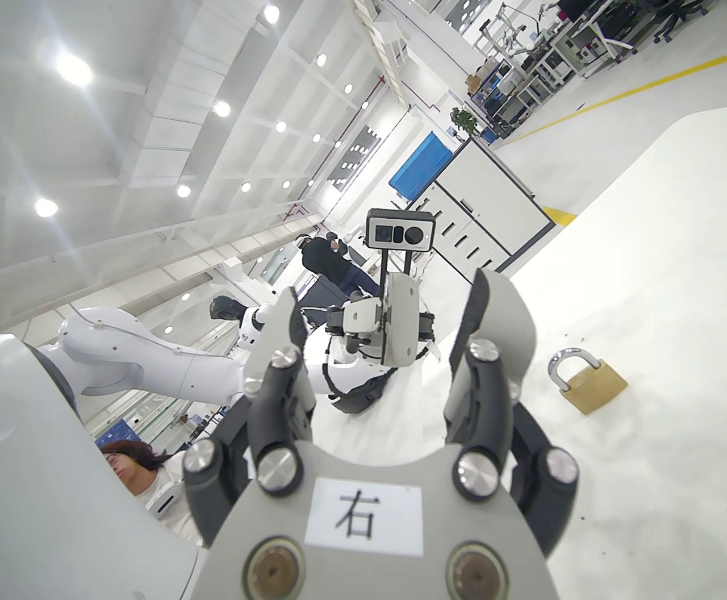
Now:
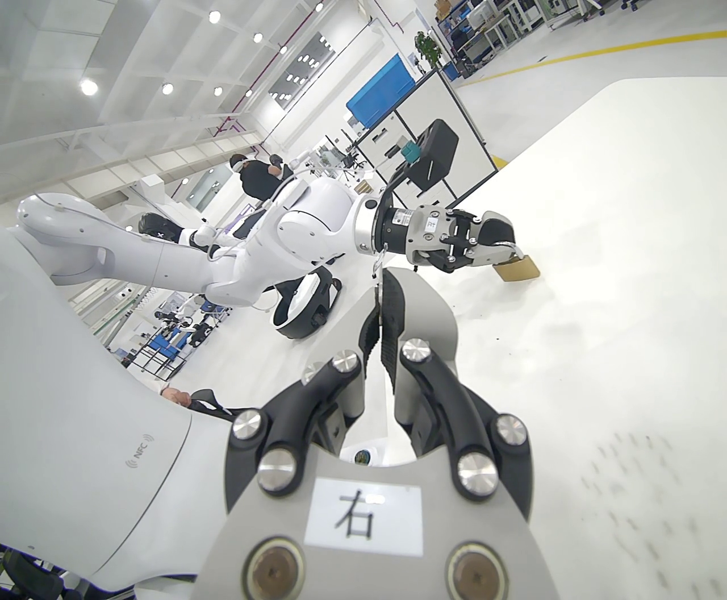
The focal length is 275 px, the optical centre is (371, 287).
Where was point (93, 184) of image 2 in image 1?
[185, 268]
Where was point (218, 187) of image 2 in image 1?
[287, 263]
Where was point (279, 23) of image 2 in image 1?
[332, 124]
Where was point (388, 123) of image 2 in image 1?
[429, 193]
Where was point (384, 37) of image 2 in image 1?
[423, 118]
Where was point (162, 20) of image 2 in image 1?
[238, 135]
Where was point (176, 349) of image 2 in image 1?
hidden
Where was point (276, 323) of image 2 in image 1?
[330, 396]
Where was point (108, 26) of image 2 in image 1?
[194, 144]
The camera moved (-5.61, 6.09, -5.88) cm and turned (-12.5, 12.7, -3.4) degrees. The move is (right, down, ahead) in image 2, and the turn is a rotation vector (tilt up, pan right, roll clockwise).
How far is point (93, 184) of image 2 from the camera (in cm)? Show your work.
In image 1: (185, 268)
Lens distortion: too large to triangulate
Depth ≈ 352.6 cm
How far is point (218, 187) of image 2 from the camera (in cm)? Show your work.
In image 1: (287, 263)
Lens distortion: small
With the camera's turn undone = (287, 263) rotated by (12.5, -12.7, 3.4) degrees = (212, 186)
Parallax in x = 212 - 218 = -6 px, too small to triangulate
Depth ≈ 528.3 cm
